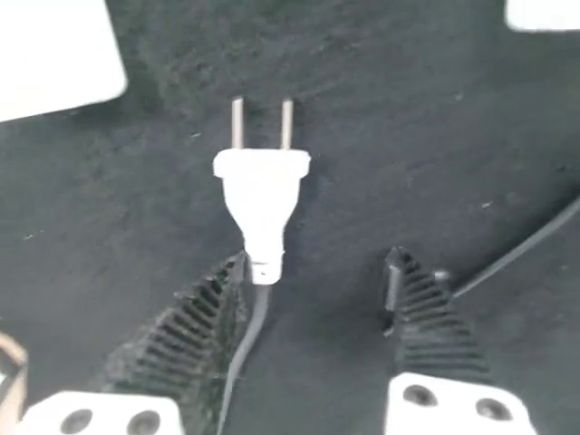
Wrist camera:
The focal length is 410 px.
Seen from the camera, pixel 506,167 lies further off than pixel 123,388 by about 3.4 centimeters.
Between pixel 202,124 and pixel 258,336, the greater distance from the camera belongs to pixel 258,336.
In camera coordinates, pixel 405,159 has a depth of 11.4 centimeters.
The photo places pixel 274,71 at a depth of 10.5 centimeters.
The range from the camera to pixel 256,88 is 10.7 centimeters.
The Euclidean distance from pixel 274,71 to pixel 506,167 measures 6.8 centimeters.
